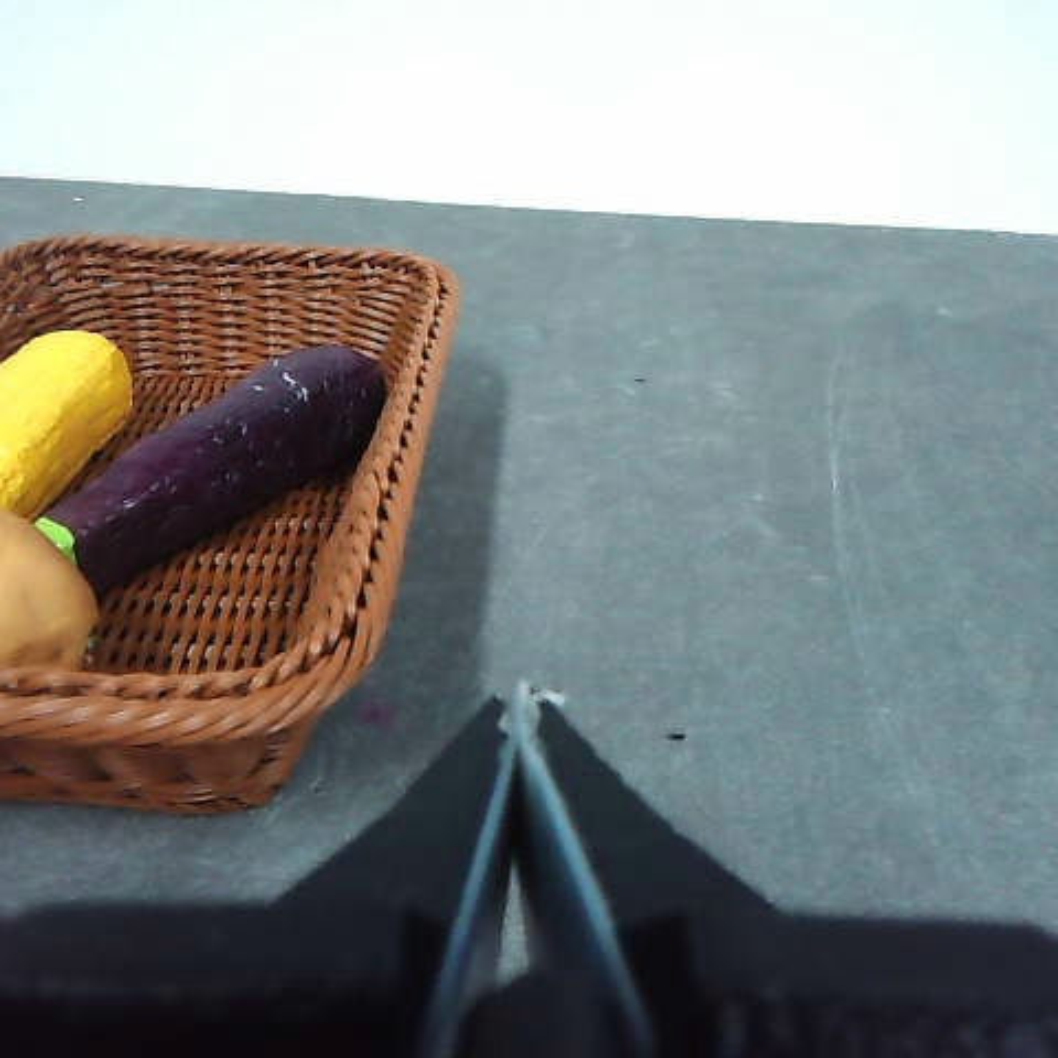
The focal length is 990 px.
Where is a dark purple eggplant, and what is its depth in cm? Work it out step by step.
Location: (294, 424)
Endpoints: (192, 413), (244, 515)
Span in pixels = sqrt((244 - 192)**2 + (515 - 413)**2) = 114 px
Physical span ~ 3.8 cm
Distance from the camera = focal length * physical span / span in pixels = 990 * 3.8 / 114 = 33.0 cm
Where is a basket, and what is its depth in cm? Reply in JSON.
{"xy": [234, 640], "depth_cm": 30.3}
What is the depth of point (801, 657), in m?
0.33
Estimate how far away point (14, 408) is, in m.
0.33
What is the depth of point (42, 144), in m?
0.71
